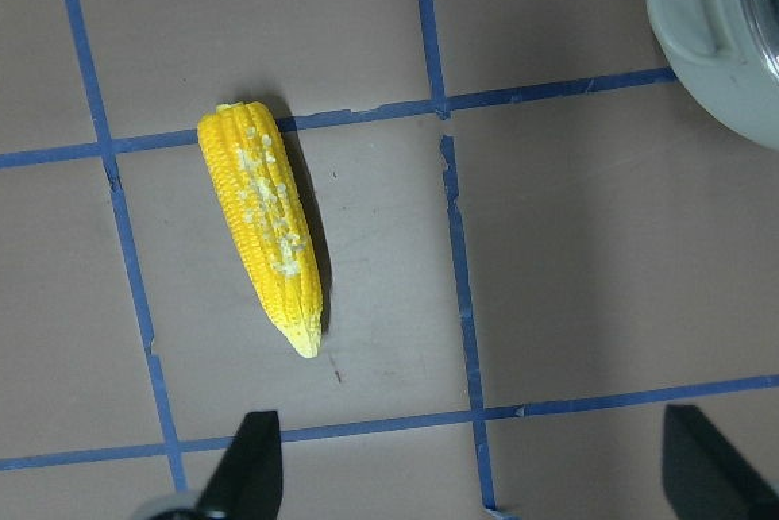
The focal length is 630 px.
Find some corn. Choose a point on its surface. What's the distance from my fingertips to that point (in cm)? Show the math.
Where the fingertips would meet: at (466, 422), depth ≈ 16.0 cm
Corn: at (239, 138), depth ≈ 39.5 cm
Ahead = object depth - fingertip depth = 39.5 - 16.0 = 23.5 cm
Right of the fingertips ≈ -12.5 cm
Down from the fingertips ≈ -9.5 cm
Distance = sqrt(ahead^2 + right^2 + down^2) = sqrt(23.5^2 + (-12.5)^2 + (-9.5)^2) = 28.3 cm
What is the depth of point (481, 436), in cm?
48.3
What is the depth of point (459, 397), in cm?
47.7
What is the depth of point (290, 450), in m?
0.488
